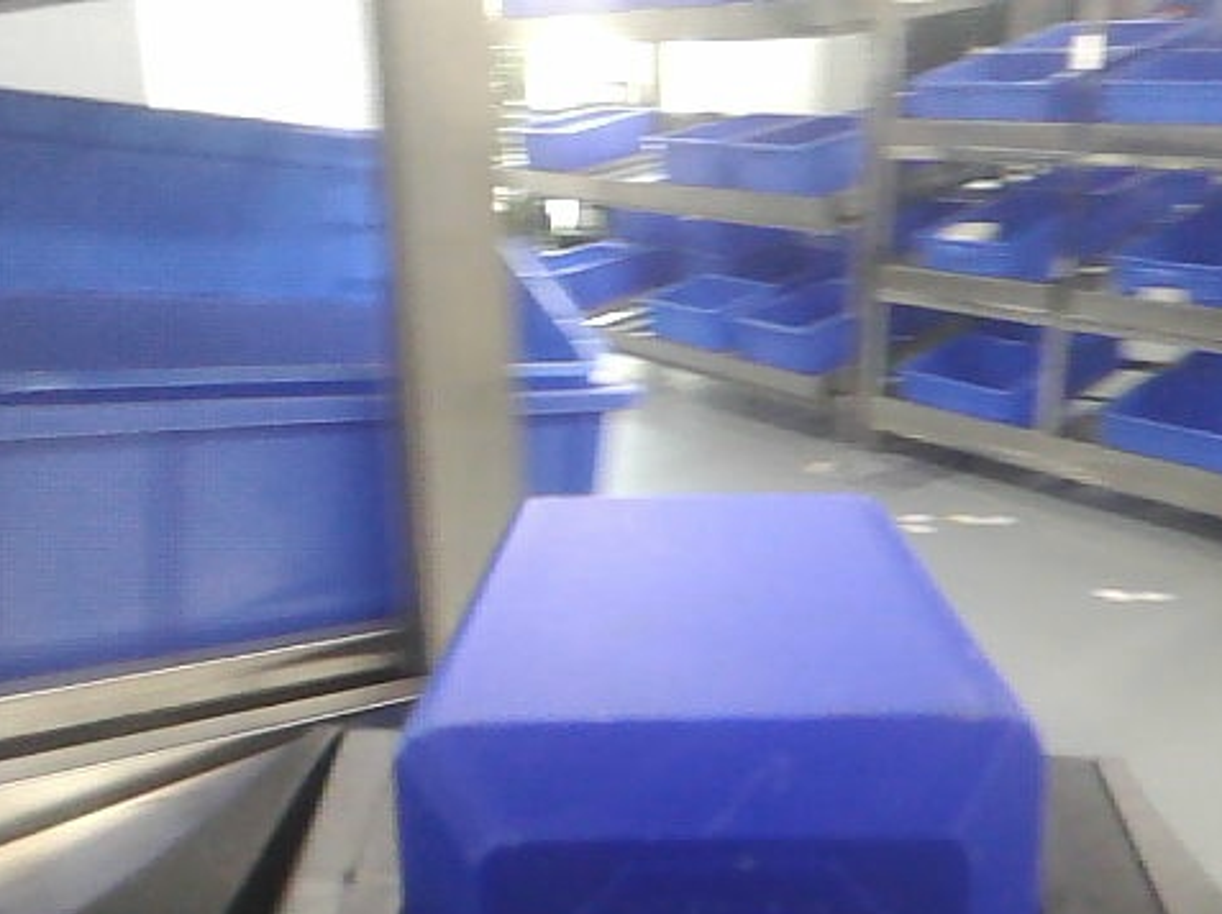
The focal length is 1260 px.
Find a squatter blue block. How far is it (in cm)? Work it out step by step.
Position in the image: (721, 774)
Edges: (403, 861), (1036, 861)
Span in pixels = 1036 − 403 = 633 px
Actual span ≈ 4.1 cm
Distance = focal length × actual span ÷ span in pixels = 1260 × 4.1 ÷ 633 = 8.2 cm
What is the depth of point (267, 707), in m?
0.715
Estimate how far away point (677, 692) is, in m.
0.084
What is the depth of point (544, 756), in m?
0.079
